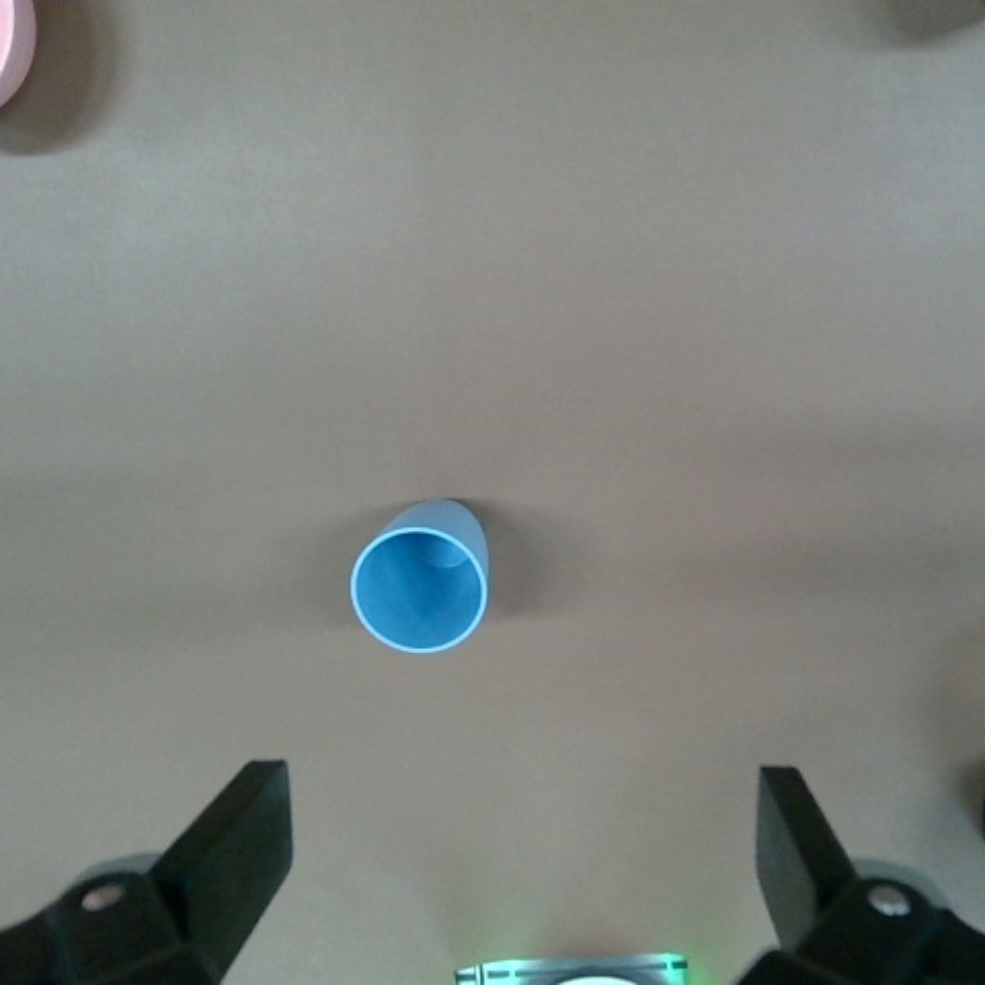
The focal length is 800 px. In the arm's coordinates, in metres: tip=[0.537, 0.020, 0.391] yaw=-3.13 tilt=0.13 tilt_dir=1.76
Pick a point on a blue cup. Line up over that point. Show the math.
Blue cup: pixel (421, 575)
Where the gripper would land: (548, 443)
Error right in the picture ≈ -0.089 m
Error up in the picture ≈ -0.088 m
Picture right, in the arm's axes = (cos(yaw), sin(yaw)) = (cos(-3.13), sin(-3.13)) = (-1.000, -0.012)
Picture up, in the arm's axes = (-sin(yaw), cos(yaw)) = (0.012, -1.000)
Move = error right * picture right + error up * picture up = -0.089 * (-1.000, -0.012) + (-0.088) * (0.012, -1.000) = (0.088, 0.089) m
Goal = tip + move = (0.537, 0.020) + (0.088, 0.089) = (0.625, 0.109) m
Length of the move = sqrt(0.088^2 + 0.089^2) = 0.125 m
Already lined up (within 0.02 m)? 0.125 >= 0.02, so no
